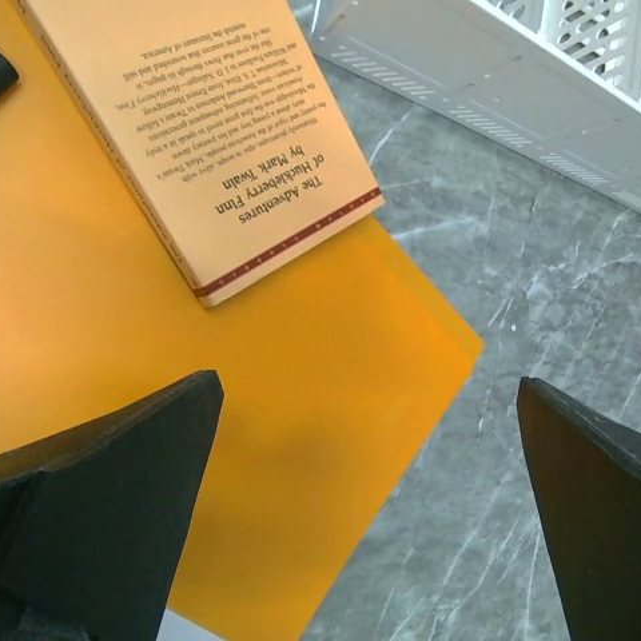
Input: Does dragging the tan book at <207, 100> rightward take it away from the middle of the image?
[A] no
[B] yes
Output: [A]
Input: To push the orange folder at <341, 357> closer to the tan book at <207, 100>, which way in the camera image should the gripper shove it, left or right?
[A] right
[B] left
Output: [B]
